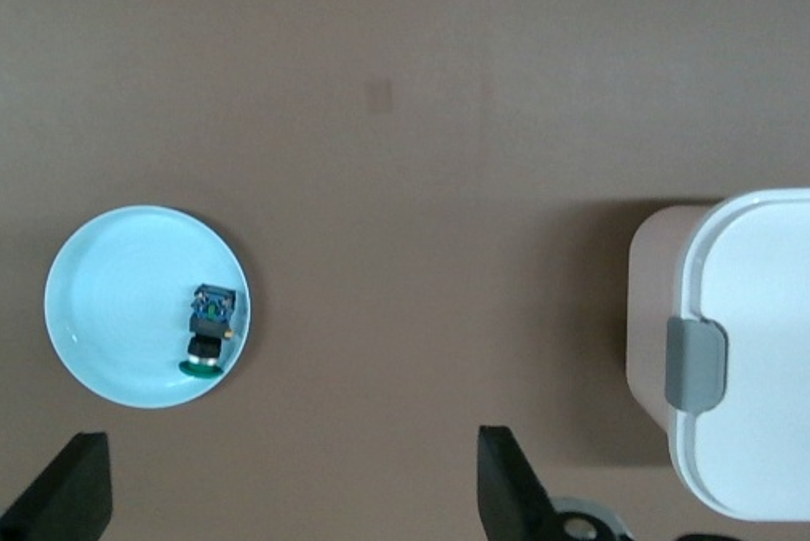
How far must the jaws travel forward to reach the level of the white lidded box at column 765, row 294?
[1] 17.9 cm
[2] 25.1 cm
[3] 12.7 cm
[2]
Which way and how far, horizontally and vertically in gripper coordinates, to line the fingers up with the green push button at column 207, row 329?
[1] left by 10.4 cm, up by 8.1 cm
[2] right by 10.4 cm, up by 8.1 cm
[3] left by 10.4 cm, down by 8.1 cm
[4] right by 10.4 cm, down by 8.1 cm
[3]
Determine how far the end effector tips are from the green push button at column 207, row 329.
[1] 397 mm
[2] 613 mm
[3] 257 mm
[1]
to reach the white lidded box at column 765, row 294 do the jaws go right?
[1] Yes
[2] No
[1]
